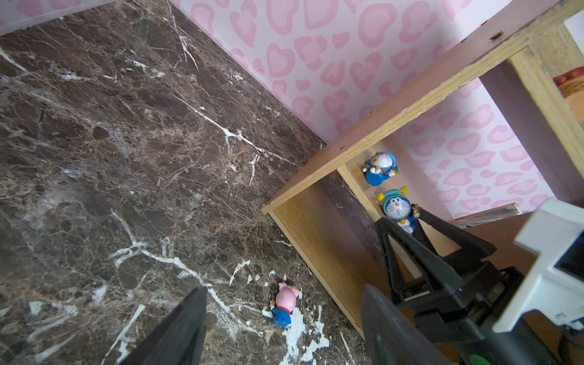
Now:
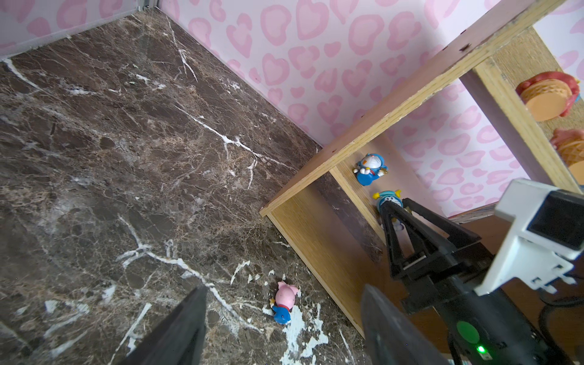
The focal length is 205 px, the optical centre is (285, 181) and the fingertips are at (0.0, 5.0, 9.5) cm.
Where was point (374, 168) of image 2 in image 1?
[385, 167]
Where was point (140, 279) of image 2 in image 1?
[134, 279]
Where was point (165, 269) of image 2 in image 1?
[161, 269]
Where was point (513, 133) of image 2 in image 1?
[546, 134]
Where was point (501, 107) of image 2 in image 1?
[537, 104]
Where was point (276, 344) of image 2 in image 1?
[275, 347]
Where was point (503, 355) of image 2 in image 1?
out of view
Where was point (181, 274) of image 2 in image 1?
[177, 274]
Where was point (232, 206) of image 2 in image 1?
[232, 202]
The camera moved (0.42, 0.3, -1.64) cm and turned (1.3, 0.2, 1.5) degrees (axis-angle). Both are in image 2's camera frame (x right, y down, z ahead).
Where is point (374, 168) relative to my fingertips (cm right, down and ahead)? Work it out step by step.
In image 1: (385, 167)
Lens distortion: small, but non-square pixels can throw off triangulation
Depth: about 27.0 cm
Right of the camera = (x - centre x) * depth / focal length = (374 - 285) * 27.0 / 205 = 11.7 cm
Down from the camera = (y - centre y) * depth / focal length = (168 - 181) * 27.0 / 205 = -1.7 cm
Offset = (right, down, depth) - fingertips = (11.7, -1.7, 27.0) - (0.0, 5.0, 9.5) = (11.7, -6.7, 17.5) cm
Would the fingertips close on that exact spot? no
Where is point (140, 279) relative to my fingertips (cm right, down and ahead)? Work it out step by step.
In image 1: (134, 279)
Lens distortion: small
Corrected for the turn = (134, 279) rotated by (-1.3, -0.2, -1.5) degrees = (134, 289)
Shift in y = 289 - 279 = 10 px
Pixels from centre = 289 - 181 = 108 px
Depth = (focal length * move down - pixels from centre * move ahead) / shift = (205 * 0.3 - 108 * (-1.64)) / 10 = (61.5 - (-177.12)) / 10 = 238.62 / 10 = 23.9 cm
Right of the camera: about -16.9 cm
Down from the camera: about 10.7 cm
Offset = (right, down, depth) - fingertips = (-16.9, 10.7, 23.9) - (0.0, 5.0, 9.5) = (-16.9, 5.7, 14.4) cm
Would the fingertips close on that exact spot? no
